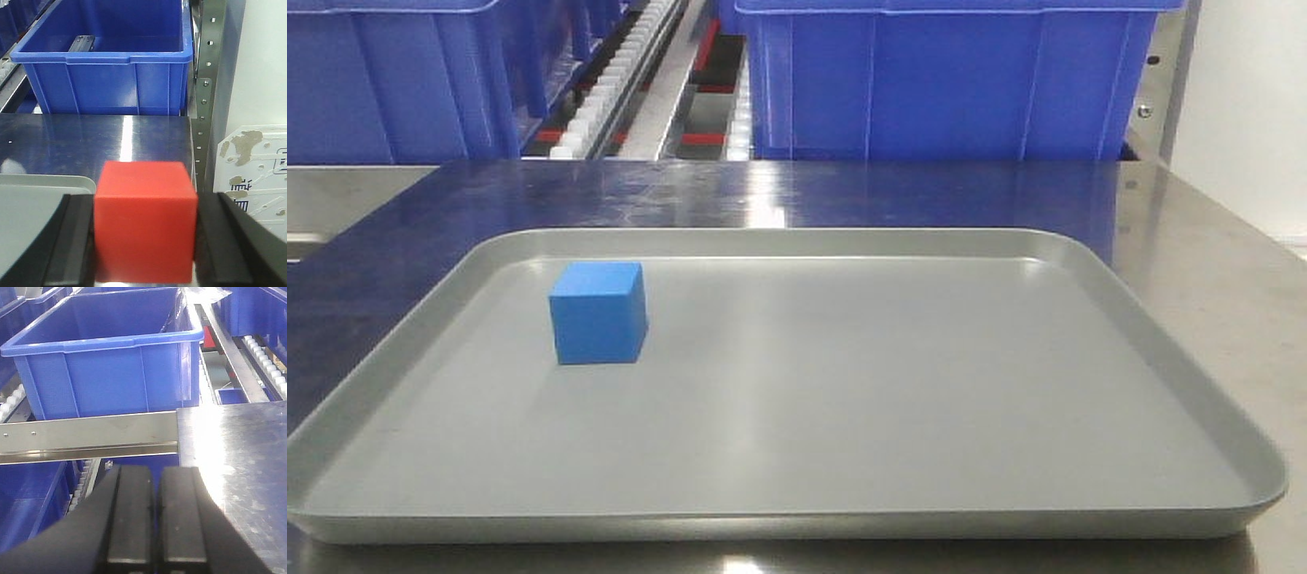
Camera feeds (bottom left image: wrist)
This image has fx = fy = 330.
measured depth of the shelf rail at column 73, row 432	65 centimeters.
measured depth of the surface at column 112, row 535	8 centimeters.
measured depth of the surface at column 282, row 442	46 centimeters.
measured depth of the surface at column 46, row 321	76 centimeters.
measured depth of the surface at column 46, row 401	64 centimeters.
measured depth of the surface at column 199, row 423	54 centimeters.
